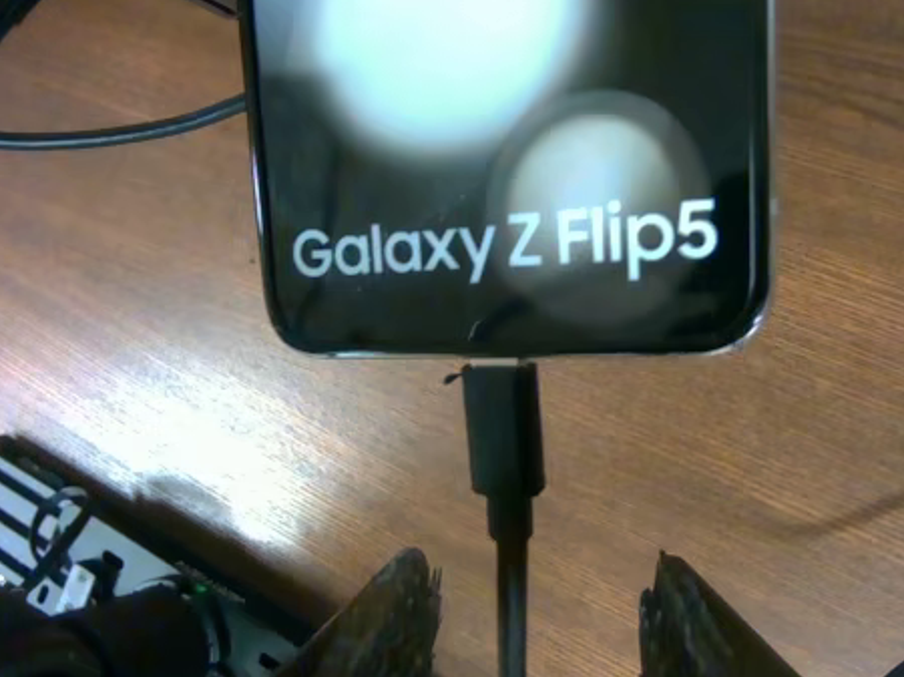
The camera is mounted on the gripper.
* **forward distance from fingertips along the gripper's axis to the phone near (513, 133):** 0.011m
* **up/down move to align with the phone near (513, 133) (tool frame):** up 0.062m
